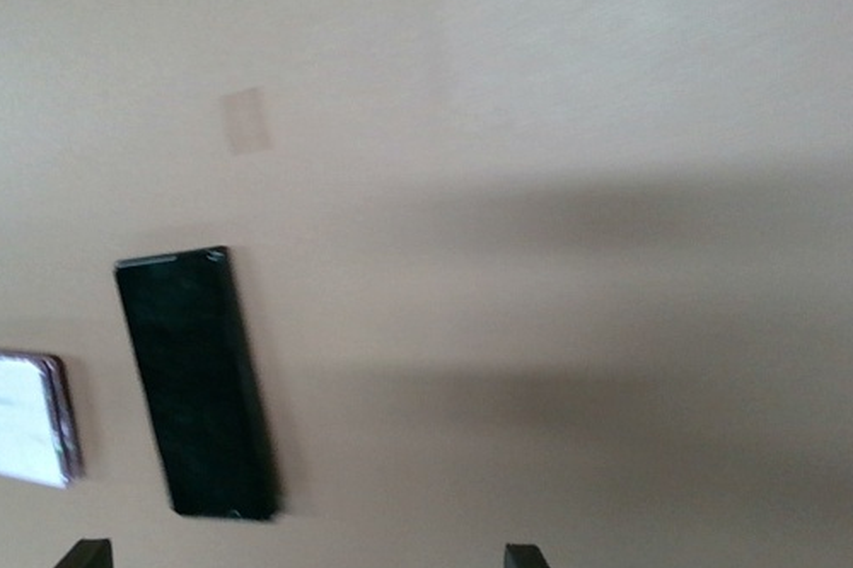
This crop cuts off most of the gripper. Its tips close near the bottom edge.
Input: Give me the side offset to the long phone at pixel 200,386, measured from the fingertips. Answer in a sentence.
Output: The left-right offset of the long phone at pixel 200,386 with respect to the end effector is 7.3 cm to the left.
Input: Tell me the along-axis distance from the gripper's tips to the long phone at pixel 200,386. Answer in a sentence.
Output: Only counting the approach direction, the long phone at pixel 200,386 is forward of the fingertip plane by 20.0 cm.
